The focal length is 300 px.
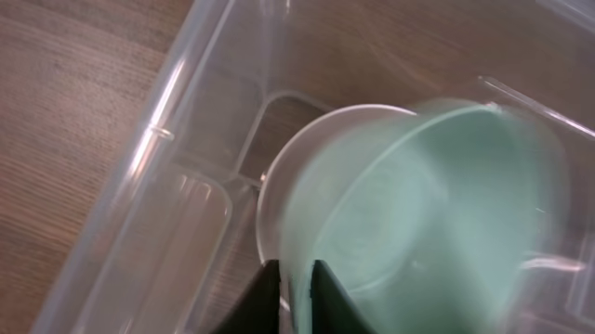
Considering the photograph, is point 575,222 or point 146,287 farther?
point 575,222

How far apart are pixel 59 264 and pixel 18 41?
0.143 meters

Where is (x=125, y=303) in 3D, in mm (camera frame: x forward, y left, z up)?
(185, 107, -85)

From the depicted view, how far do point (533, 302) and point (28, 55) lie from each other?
39.0 centimetres

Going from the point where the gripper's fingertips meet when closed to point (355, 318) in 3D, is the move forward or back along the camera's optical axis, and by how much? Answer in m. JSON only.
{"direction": "back", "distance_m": 0.034}

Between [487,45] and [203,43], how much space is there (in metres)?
0.222

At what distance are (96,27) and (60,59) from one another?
31 millimetres

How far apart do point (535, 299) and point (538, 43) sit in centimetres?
20.7

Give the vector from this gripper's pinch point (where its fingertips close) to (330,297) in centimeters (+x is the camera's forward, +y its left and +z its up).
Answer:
(-2.7, -0.8, 0.4)

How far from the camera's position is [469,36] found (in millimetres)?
240

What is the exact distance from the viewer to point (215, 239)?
19.7 cm

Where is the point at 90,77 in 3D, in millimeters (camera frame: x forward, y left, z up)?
(193, 134, 59)

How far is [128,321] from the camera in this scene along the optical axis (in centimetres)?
18.5

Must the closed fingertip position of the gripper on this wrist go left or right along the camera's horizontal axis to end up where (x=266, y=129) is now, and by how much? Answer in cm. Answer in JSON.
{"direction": "left", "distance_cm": 2.1}

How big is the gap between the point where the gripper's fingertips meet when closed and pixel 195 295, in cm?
12.6

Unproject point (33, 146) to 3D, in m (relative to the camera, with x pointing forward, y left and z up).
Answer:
(0.184, 0.164, 0.013)

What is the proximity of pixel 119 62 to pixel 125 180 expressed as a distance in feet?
0.257

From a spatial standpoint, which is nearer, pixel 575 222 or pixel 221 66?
pixel 221 66

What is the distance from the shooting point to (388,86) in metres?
0.225

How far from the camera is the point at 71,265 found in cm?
18.2

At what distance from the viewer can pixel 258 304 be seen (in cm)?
6.5

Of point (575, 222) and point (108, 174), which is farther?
point (575, 222)

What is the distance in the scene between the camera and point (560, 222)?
0.774 feet

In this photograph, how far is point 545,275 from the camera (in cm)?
22.8

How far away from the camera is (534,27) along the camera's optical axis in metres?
0.250
